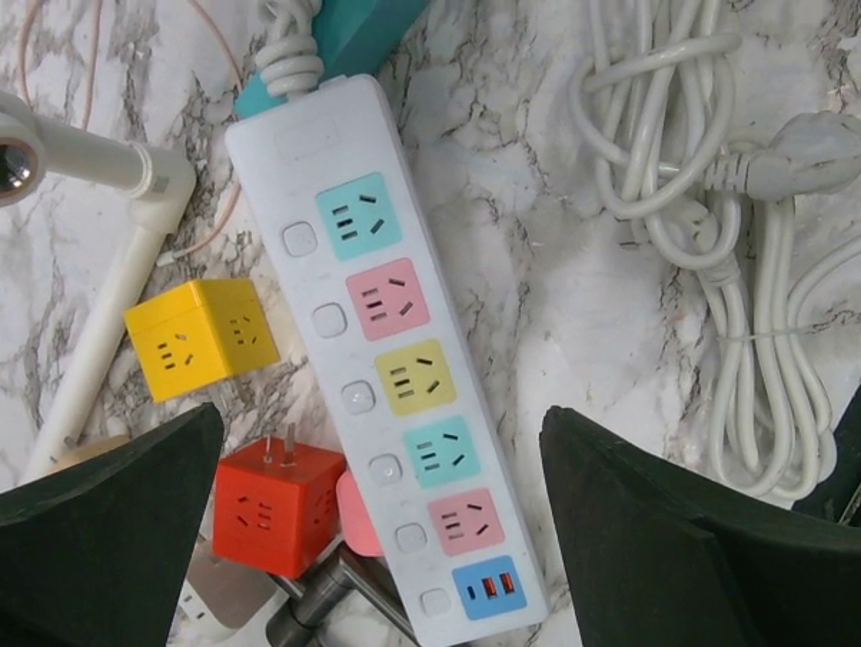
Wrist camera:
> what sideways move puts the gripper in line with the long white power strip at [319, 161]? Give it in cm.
3.4 centimeters to the left.
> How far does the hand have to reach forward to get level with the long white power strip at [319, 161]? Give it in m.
0.153 meters.
